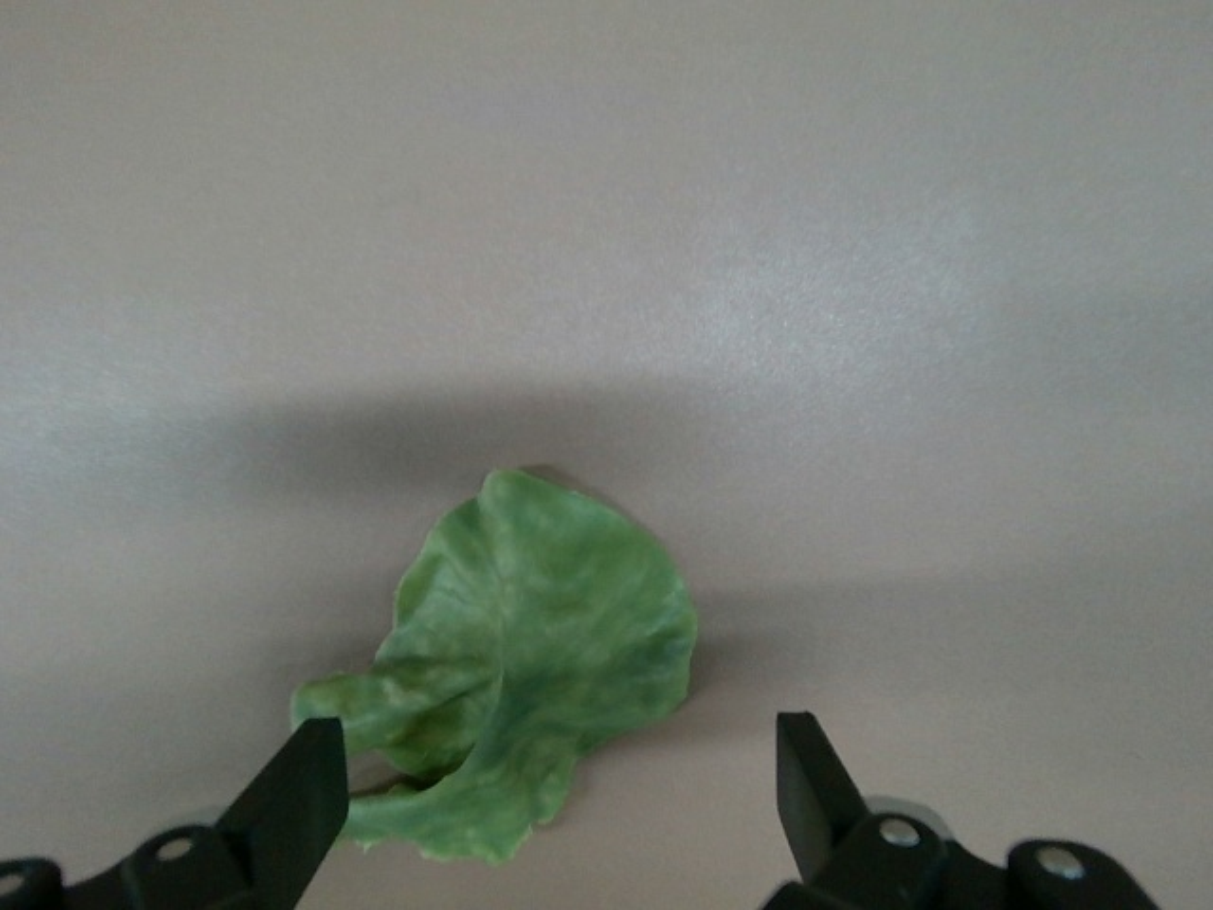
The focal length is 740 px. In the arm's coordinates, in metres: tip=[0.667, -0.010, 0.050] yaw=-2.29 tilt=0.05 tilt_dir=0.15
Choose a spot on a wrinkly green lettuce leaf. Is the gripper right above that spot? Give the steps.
Wrinkly green lettuce leaf: pixel (541, 639)
Where the gripper would land: (577, 653)
Gap right in the picture ≈ -0.010 m
Gap up in the picture ≈ 0.005 m
Picture right, in the arm's axes = (cos(yaw), sin(yaw)) = (cos(-2.29), sin(-2.29)) = (-0.659, -0.752)
Picture up, in the arm's axes = (-sin(yaw), cos(yaw)) = (0.752, -0.659)
Move = gap right × picture right + gap up × picture up = -0.010 × (-0.659, -0.752) + 0.005 × (0.752, -0.659) = (0.010, 0.004) m
Target = tip + move = (0.667, -0.010) + (0.010, 0.004) = (0.677, -0.006) m
Length of the move = √(0.010² + 0.004²) = 0.011 m
Lined up (within 0.02 m)? 0.011 < 0.02, so yes
